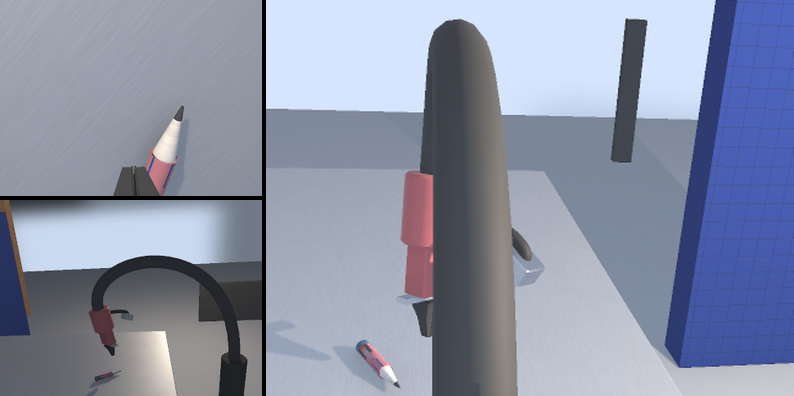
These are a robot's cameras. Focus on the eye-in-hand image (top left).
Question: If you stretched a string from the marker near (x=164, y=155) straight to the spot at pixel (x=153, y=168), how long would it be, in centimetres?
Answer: 1.2 centimetres

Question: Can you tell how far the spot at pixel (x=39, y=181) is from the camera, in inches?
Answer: 7.6 inches

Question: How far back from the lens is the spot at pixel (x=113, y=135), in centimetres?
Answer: 19.1 centimetres

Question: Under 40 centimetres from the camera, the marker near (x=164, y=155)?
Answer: Yes

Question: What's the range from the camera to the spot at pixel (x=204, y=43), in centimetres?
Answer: 17.6 centimetres

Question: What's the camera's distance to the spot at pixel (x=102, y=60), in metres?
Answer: 0.166 metres

